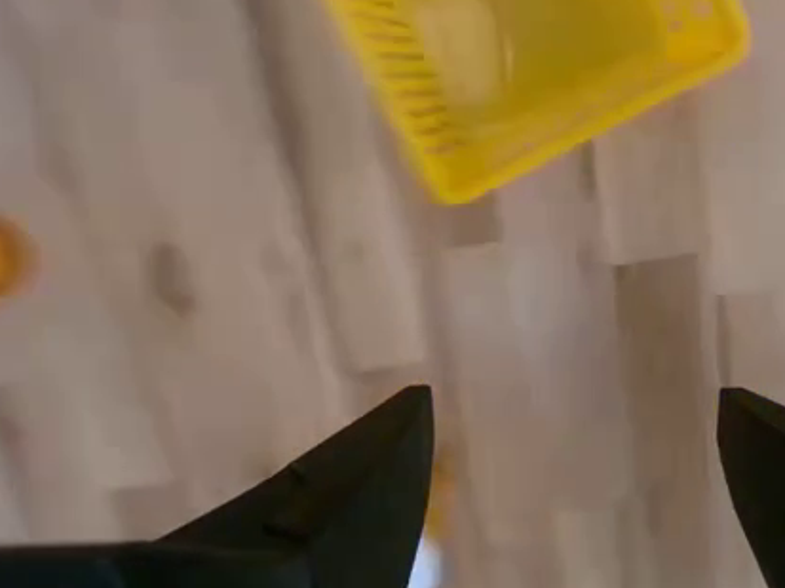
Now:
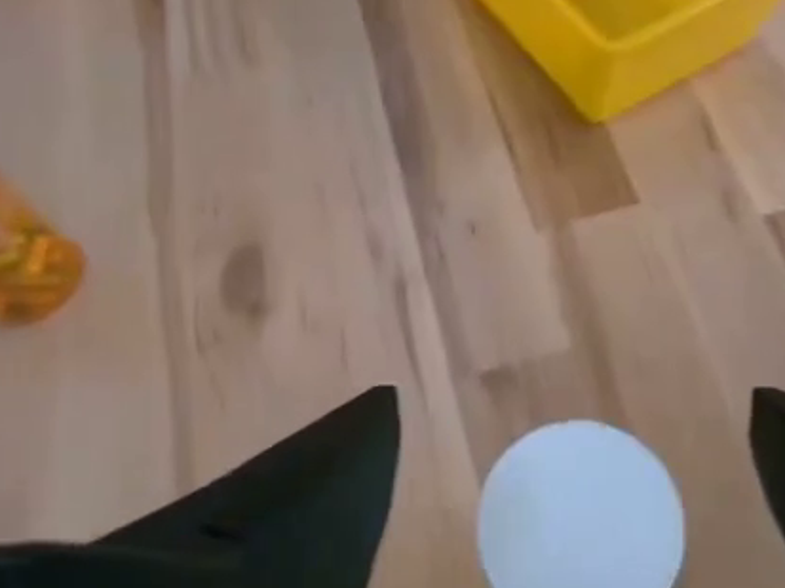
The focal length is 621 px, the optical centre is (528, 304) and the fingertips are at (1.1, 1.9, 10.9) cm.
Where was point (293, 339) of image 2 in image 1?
[215, 329]
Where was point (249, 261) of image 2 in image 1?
[166, 260]
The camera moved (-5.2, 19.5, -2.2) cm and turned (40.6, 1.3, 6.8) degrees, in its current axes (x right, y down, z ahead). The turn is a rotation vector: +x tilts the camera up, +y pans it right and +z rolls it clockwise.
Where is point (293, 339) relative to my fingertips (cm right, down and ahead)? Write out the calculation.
In image 1: (215, 329)
Lens distortion: small
With the camera's turn undone = (215, 329) rotated by (-40.6, -1.3, -6.8) degrees = (107, 951)
Shift in y = 951 - 339 = 612 px
Pixels from centre = 951 - 304 = 647 px
Depth = (focal length * move down - pixels from centre * move ahead) / shift = (621 * 19.5 - 647 * (-2.2)) / 612 = (12109.5 - (-1423.4)) / 612 = 13532.9 / 612 = 22.1 cm
Right of the camera = (x - centre x) * depth / focal length = (293 - 528) * 22.1 / 621 = -8.4 cm
Down from the camera = (y - centre y) * depth / focal length = (339 - 304) * 22.1 / 621 = 1.2 cm
Offset = (right, down, depth) - fingertips = (-8.4, 1.2, 22.1) - (1.1, 1.9, 10.9) = (-9.5, -0.7, 11.2) cm
Between the fingers? no
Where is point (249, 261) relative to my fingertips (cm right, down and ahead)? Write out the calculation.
In image 1: (166, 260)
Lens distortion: small
With the camera's turn undone = (166, 260) rotated by (-40.6, -1.3, -6.8) degrees = (70, 833)
Shift in y = 833 - 261 = 572 px
Pixels from centre = 833 - 304 = 529 px
Depth = (focal length * move down - pixels from centre * move ahead) / shift = (621 * 19.5 - 529 * (-2.2)) / 572 = (12109.5 - (-1163.8)) / 572 = 13273.3 / 572 = 23.2 cm
Right of the camera = (x - centre x) * depth / focal length = (249 - 528) * 23.2 / 621 = -10.4 cm
Down from the camera = (y - centre y) * depth / focal length = (261 - 304) * 23.2 / 621 = -1.6 cm
Offset = (right, down, depth) - fingertips = (-10.4, -1.6, 23.2) - (1.1, 1.9, 10.9) = (-11.5, -3.5, 12.3) cm
Between the fingers? no
